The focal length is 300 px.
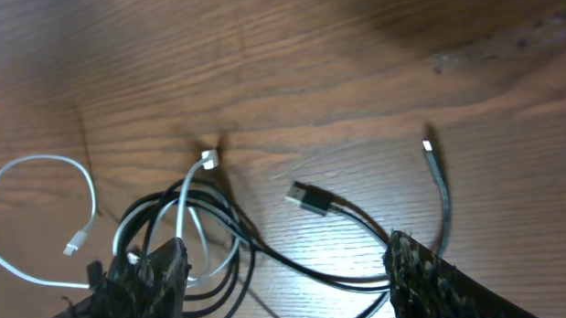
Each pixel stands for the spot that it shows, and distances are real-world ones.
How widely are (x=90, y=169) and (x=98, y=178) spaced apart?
14 millimetres

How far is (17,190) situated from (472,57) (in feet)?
1.592

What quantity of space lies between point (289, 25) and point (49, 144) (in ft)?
0.974

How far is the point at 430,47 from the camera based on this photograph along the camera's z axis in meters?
0.193

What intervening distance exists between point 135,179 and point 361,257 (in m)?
0.222

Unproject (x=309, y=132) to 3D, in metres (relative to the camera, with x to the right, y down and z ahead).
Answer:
(0.020, -0.020, 0.228)

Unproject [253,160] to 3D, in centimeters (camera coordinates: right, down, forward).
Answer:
(-2.4, 0.1, 24.6)

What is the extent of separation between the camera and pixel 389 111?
0.679 ft

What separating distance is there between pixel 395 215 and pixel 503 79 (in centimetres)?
11.0

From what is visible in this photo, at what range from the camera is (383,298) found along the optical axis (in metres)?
0.225

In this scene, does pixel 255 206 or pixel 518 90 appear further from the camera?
pixel 255 206

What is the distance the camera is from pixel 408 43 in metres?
0.197

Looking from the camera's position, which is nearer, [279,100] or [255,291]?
[279,100]

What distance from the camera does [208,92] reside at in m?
0.251

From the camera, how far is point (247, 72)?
9.33 inches

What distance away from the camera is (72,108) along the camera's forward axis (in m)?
0.306

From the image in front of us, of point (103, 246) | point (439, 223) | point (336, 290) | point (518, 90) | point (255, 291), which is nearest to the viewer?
point (518, 90)

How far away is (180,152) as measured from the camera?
269 mm

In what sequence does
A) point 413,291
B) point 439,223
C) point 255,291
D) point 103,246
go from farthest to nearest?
point 103,246 → point 255,291 → point 439,223 → point 413,291

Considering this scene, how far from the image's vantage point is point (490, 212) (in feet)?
0.641

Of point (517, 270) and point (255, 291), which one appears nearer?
point (517, 270)

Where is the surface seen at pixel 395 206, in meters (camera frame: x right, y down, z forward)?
(0.081, 0.034, 0.214)

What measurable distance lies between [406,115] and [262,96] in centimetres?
10.7
